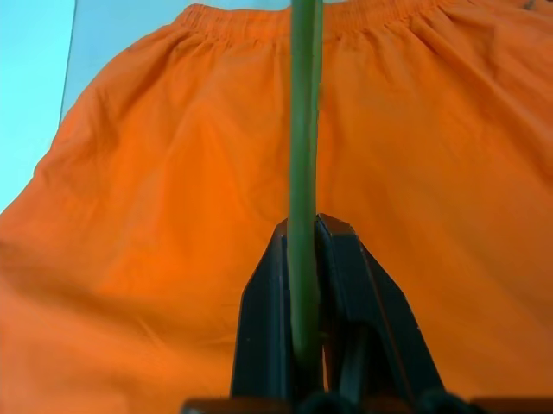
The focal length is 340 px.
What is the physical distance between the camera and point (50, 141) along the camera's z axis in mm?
299

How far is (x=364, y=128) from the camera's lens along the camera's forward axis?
0.206 m

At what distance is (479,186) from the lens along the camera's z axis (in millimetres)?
180

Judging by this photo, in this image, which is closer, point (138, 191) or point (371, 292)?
point (371, 292)

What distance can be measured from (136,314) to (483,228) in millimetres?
207

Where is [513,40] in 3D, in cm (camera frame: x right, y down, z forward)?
(14.6, -10.2, 20.5)

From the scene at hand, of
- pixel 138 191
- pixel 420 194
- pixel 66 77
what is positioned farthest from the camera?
pixel 66 77

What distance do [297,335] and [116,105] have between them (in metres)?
0.263

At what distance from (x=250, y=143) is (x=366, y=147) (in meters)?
0.073

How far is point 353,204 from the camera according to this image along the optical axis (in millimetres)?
194

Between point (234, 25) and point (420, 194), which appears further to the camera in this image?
point (234, 25)

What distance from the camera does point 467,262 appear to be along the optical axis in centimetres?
16.9

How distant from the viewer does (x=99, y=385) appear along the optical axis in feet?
0.671

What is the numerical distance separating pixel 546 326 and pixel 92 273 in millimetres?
254

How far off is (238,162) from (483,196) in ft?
0.465

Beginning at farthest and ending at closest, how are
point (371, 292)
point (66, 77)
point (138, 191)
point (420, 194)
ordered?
point (66, 77), point (138, 191), point (420, 194), point (371, 292)

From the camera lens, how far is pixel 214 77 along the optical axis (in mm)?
250

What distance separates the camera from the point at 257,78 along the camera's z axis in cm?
24.0

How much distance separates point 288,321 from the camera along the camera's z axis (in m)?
0.061

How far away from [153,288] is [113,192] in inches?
3.04

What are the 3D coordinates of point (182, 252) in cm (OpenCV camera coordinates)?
(-5.8, 2.8, 21.5)

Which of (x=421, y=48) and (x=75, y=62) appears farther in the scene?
(x=75, y=62)

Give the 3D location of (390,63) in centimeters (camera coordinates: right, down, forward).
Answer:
(7.6, -9.5, 22.1)
